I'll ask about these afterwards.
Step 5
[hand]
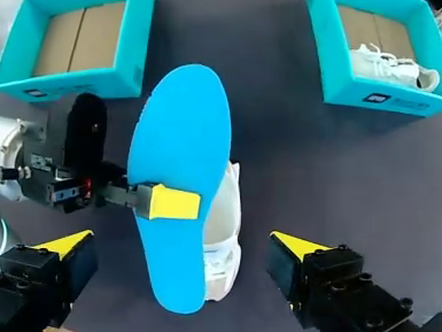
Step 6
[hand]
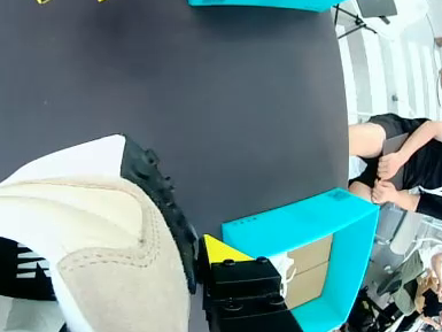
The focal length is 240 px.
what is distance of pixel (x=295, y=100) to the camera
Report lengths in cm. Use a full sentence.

The estimated depth of pixel (x=295, y=100) from the camera is 45.4 cm.

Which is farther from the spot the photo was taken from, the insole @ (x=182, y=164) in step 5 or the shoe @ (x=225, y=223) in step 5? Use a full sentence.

Of the insole @ (x=182, y=164) in step 5 and the shoe @ (x=225, y=223) in step 5, the more distant from the viewpoint is the shoe.

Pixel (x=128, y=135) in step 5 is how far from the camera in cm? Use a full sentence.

Seen from the camera, pixel (x=128, y=135) in step 5 lies at a depth of 49.4 cm.

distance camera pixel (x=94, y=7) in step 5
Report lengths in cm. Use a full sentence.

The estimated depth of pixel (x=94, y=7) in step 5 from the camera is 50.3 cm.

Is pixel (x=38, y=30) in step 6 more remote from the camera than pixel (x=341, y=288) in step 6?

no

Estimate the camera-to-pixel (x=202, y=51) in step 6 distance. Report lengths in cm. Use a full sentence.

In camera coordinates, pixel (x=202, y=51) in step 6 has a depth of 38.0 cm.

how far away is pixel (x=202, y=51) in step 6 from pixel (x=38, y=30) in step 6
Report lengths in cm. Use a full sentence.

Measured point to point, pixel (x=38, y=30) in step 6 and pixel (x=202, y=51) in step 6 are 30.2 cm apart.

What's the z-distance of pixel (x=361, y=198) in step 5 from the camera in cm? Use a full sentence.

The depth of pixel (x=361, y=198) in step 5 is 48.7 cm.

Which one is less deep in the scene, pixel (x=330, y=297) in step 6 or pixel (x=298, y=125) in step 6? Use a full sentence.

In the comparison between pixel (x=330, y=297) in step 6 and pixel (x=298, y=125) in step 6, the closer to the camera is pixel (x=298, y=125) in step 6.

